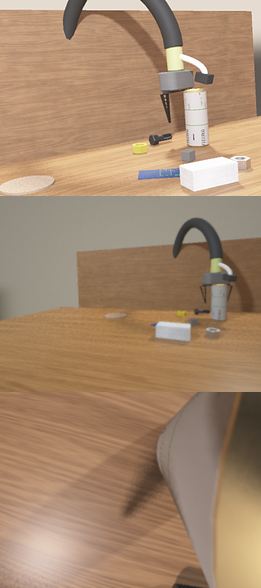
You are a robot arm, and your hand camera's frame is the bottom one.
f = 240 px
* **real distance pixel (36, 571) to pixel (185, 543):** 0.113 m
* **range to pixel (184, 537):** 0.152 m
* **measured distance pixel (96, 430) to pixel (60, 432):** 0.023 m
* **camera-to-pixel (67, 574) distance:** 0.164 m
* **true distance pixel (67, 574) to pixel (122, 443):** 0.102 m
